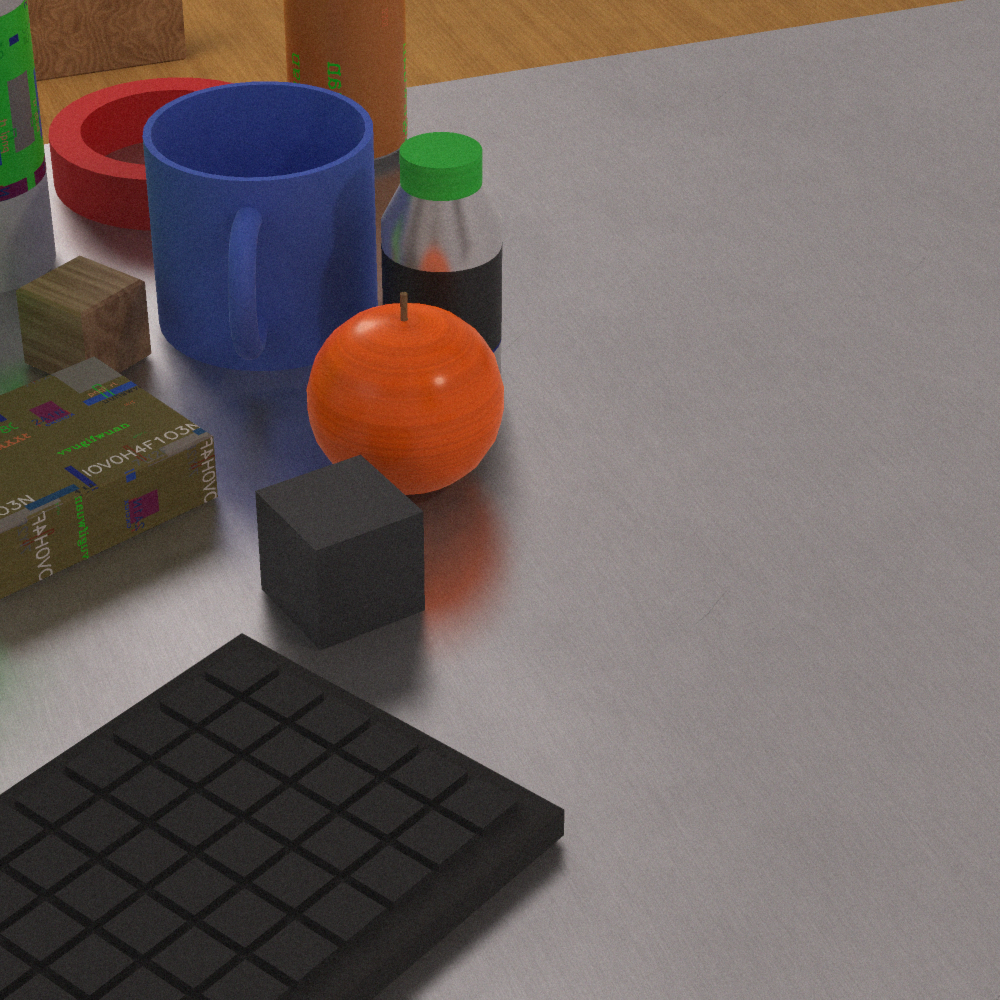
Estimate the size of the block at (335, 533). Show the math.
Real size ≈ 5.5 cm
Edges: (314, 470), (369, 630)
Size in the image = √((369 - 314)² + (630 - 470)²) = 169 px
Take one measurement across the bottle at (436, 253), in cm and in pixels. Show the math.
Real size ≈ 4.4 cm
Edges: (381, 253), (501, 253)
Size in the image = 501 - 381 = 120 px
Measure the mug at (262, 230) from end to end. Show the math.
Real size ≈ 11.8 cm
Edges: (255, 82), (270, 370)
Size in the image = √((270 - 255)² + (370 - 82)²) = 288 px
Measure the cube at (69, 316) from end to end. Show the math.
Real size ≈ 4.8 cm
Edges: (20, 321), (147, 309)
Size in the image = √((147 - 20)² + (321 - 309)²) = 128 px
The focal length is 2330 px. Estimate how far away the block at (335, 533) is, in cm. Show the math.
Distance from the camera = focal length × real size / size in the image = 2330 × 5.5 / 169 = 75.8 cm
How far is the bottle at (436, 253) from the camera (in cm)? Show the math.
Distance from the camera = focal length × real size / size in the image = 2330 × 4.4 / 120 = 85.4 cm
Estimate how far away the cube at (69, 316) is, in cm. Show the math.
Distance from the camera = focal length × real size / size in the image = 2330 × 4.8 / 128 = 87.4 cm
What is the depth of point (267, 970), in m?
0.615
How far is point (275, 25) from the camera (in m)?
3.554
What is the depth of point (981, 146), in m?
1.059
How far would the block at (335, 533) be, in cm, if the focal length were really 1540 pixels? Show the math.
Distance from the camera = focal length × real size / size in the image = 1540 × 5.5 / 169 = 50.1 cm
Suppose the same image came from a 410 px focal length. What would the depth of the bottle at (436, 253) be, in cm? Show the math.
Distance from the camera = focal length × real size / size in the image = 410 × 4.4 / 120 = 15.0 cm
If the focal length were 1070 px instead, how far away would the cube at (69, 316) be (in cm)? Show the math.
Distance from the camera = focal length × real size / size in the image = 1070 × 4.8 / 128 = 40.1 cm
